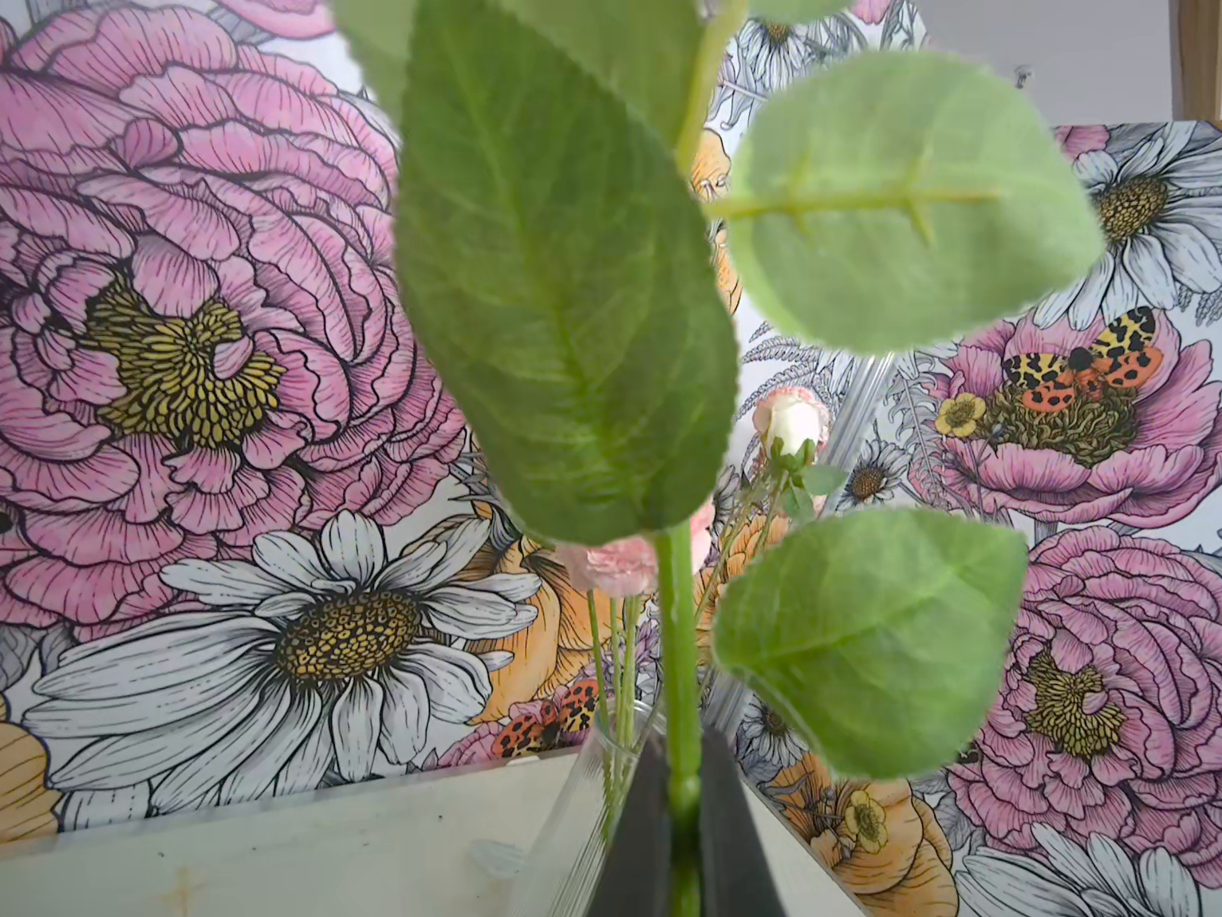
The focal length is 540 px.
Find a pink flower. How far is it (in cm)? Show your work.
Position in the image: (1153, 726)
Opposite edges: (1113, 838), (1214, 574)
Size in the image = √((1214 − 1113)² + (838 − 574)²) = 283 px
Real size ≈ 27.1 cm
Distance = focal length × real size / size in the image = 540 × 27.1 / 283 = 51.7 cm
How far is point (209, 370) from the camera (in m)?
0.346
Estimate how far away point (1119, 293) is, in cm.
64.2
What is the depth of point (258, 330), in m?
0.355
